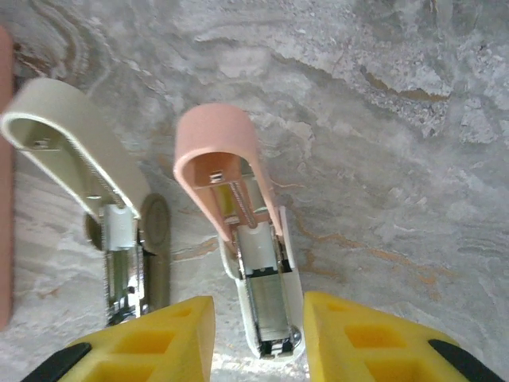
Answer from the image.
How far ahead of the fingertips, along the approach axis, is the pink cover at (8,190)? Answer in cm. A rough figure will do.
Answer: 7
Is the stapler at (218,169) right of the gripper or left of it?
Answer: left
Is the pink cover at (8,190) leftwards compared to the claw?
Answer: Yep.
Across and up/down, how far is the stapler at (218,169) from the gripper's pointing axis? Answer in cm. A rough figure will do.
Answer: 1 to the left, 4 up
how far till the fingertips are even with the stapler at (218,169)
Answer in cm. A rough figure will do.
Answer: 1
